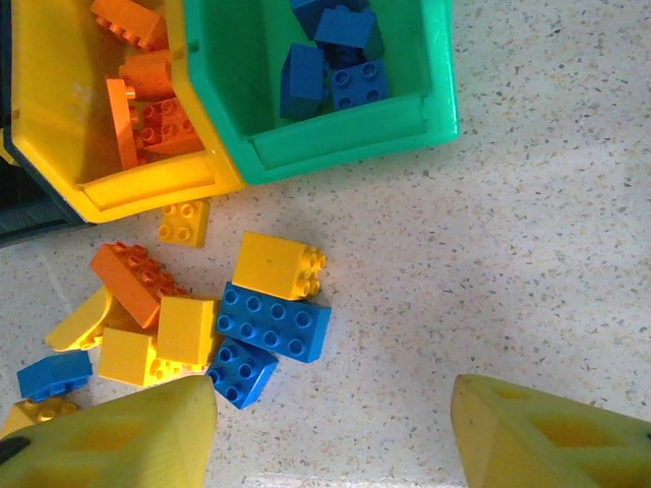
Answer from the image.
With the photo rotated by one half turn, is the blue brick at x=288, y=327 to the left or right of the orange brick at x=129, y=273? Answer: left
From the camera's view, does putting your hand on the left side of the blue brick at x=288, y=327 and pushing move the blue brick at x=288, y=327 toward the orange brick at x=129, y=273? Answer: no
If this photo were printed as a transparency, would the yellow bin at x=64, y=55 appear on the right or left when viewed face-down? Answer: right
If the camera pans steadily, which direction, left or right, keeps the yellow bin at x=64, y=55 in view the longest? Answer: left
